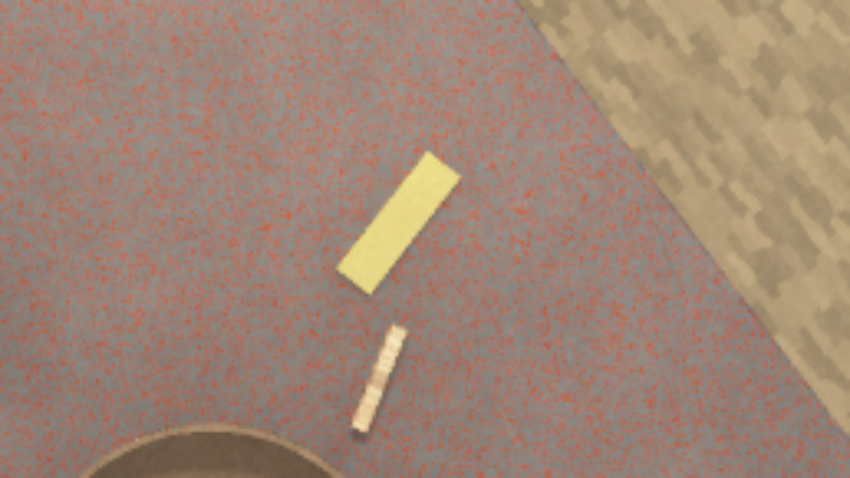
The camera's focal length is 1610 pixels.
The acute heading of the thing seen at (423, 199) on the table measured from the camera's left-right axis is 52°.
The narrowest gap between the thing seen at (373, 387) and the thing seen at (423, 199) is 17 millimeters.
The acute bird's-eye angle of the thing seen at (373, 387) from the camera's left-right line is 68°.
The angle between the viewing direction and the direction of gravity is 5°.
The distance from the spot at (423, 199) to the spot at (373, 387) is 90 millimeters.
